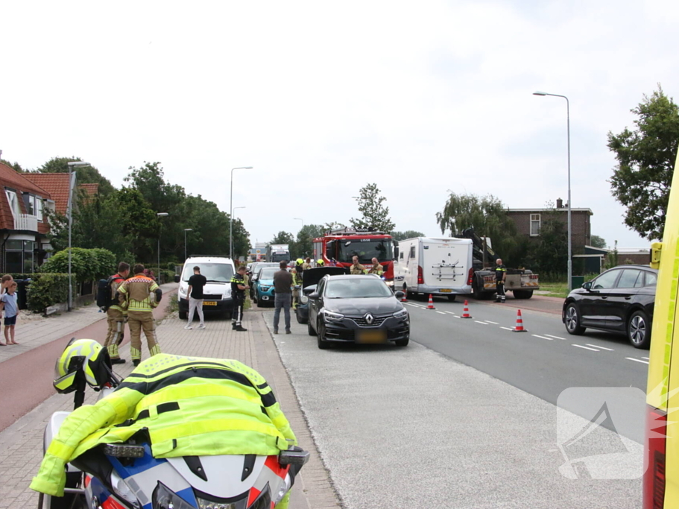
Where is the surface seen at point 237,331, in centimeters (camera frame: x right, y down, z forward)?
(-273, 206, 1714)

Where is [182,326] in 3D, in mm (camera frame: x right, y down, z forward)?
(-4536, 2086, 18484)

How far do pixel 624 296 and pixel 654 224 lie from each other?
1245 cm

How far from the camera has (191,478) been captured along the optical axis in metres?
2.43

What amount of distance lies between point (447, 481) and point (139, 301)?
7.19 metres

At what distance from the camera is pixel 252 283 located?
30762 millimetres

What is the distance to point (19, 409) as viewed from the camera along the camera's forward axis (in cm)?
804

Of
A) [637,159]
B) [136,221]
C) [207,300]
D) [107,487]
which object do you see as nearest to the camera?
[107,487]

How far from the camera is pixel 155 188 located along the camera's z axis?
219 feet

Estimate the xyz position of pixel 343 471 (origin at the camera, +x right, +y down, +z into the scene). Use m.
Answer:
(0.04, 1.78, 5.26)

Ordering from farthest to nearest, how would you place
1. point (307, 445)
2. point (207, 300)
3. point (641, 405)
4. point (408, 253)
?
point (408, 253) → point (207, 300) → point (641, 405) → point (307, 445)

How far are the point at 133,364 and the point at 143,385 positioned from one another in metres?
8.89

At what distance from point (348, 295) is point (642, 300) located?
591cm

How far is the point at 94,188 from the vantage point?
177 ft

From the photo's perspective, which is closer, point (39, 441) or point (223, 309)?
point (39, 441)

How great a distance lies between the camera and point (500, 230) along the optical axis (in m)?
50.0

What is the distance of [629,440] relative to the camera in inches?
234

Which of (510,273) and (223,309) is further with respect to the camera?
(510,273)

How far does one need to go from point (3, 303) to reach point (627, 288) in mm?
13592

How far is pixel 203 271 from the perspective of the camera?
859 inches

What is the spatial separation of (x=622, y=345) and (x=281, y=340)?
24.2 feet

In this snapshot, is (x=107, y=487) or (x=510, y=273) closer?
(x=107, y=487)

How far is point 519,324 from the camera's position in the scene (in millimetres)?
15777
